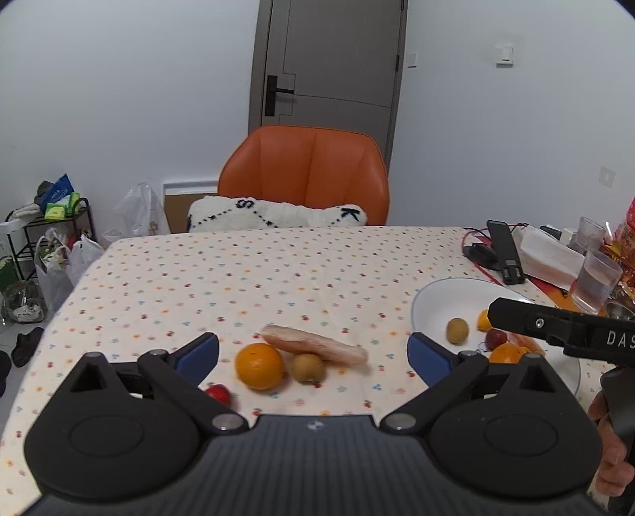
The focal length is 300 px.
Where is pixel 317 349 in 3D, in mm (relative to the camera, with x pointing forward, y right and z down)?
(235, 2, 68)

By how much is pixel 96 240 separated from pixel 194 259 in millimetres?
1660

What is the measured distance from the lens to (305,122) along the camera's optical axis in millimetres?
1544

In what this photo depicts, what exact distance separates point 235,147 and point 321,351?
154.6 cm

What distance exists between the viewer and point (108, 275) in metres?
0.337

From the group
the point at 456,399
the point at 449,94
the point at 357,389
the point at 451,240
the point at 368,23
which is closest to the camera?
the point at 456,399

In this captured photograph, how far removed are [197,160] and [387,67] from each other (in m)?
1.262

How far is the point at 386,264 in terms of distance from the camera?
17.00 inches

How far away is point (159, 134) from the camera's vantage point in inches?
53.29

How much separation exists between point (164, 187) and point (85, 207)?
0.522 meters

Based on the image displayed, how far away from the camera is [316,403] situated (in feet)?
0.715

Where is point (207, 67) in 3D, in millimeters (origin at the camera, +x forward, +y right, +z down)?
(1245, -575, -1060)

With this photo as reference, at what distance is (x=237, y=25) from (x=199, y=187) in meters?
0.967

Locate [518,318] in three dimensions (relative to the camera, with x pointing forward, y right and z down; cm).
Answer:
(14.0, 11.8, 3.1)

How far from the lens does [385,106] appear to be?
5.230ft

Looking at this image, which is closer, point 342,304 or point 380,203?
point 342,304

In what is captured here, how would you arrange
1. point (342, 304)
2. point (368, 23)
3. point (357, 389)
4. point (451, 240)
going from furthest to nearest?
point (368, 23) → point (451, 240) → point (342, 304) → point (357, 389)

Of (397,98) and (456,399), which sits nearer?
(456,399)

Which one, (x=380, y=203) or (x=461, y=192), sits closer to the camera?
(x=380, y=203)

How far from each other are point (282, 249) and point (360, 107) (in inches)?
58.48

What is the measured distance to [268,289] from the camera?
35.1 cm

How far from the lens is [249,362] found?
213mm

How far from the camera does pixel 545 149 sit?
73.2cm
